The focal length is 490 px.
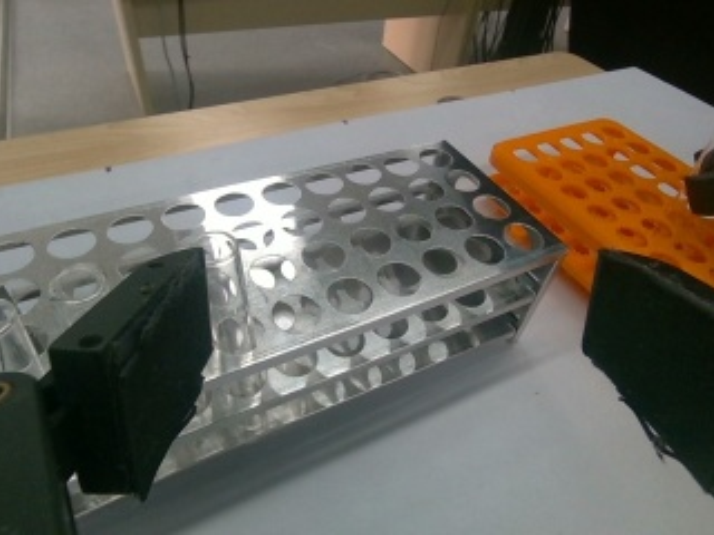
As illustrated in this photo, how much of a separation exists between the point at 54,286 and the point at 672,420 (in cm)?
19.6

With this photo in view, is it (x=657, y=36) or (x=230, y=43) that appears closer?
(x=657, y=36)

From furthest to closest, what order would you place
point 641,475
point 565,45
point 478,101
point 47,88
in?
point 47,88
point 565,45
point 478,101
point 641,475

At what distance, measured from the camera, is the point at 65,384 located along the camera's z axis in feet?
0.21

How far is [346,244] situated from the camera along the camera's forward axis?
213 mm

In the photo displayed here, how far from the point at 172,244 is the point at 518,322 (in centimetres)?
18.2

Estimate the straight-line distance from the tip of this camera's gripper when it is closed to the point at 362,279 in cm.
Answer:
8.9

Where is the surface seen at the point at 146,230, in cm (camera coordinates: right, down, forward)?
(-9.6, -1.7, 21.9)

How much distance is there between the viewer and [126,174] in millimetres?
352

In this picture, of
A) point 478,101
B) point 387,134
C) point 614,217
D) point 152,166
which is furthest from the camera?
point 478,101

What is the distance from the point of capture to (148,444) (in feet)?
0.23

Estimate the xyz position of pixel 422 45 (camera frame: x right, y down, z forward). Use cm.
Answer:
(26.5, -89.6, 195.6)

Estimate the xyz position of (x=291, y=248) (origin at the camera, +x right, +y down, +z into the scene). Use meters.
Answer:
(-0.028, -0.008, 0.209)

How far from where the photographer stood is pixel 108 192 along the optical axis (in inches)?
13.26

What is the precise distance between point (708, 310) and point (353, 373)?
153 mm

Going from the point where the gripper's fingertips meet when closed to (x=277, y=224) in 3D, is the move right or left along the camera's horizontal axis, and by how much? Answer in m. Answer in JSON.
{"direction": "left", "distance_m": 0.044}

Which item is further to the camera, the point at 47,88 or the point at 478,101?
the point at 47,88

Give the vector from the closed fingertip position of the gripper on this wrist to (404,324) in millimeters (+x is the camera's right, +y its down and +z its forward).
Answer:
(14, 24, 112)

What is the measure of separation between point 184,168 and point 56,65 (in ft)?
6.71

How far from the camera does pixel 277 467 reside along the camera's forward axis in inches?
8.51

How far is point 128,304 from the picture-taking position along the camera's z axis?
0.244 feet

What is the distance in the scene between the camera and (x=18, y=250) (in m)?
0.21

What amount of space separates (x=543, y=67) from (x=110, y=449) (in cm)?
66.7

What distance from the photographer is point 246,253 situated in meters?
0.20

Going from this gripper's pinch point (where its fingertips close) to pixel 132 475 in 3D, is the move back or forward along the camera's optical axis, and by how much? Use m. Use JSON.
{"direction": "back", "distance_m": 0.043}

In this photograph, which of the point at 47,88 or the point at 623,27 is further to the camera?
the point at 47,88

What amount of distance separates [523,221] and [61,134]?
395 millimetres
